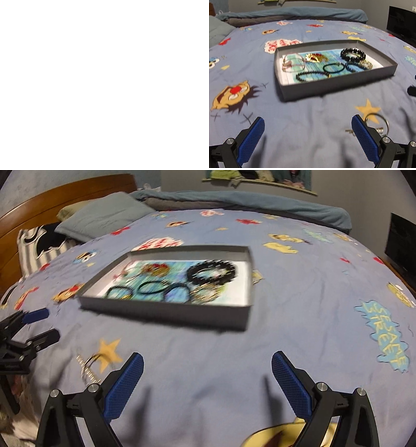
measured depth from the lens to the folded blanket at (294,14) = 39.4 in
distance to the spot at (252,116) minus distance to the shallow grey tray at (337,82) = -1.8 in
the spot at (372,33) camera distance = 27.0 in
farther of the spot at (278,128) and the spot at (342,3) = The spot at (342,3)
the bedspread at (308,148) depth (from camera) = 4.7 in
